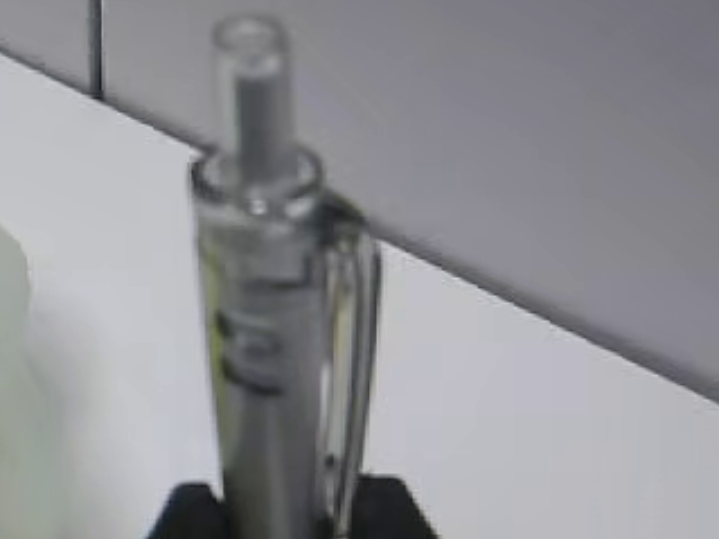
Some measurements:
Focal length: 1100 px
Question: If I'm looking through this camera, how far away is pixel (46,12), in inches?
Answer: 14.1 in.

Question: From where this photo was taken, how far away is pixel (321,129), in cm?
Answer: 33.6 cm.

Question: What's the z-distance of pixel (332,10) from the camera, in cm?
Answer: 30.4 cm.

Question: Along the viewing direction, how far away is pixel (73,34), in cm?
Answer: 35.8 cm.

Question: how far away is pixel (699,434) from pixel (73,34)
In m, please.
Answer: 0.229 m.

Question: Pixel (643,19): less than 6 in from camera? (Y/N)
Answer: N.

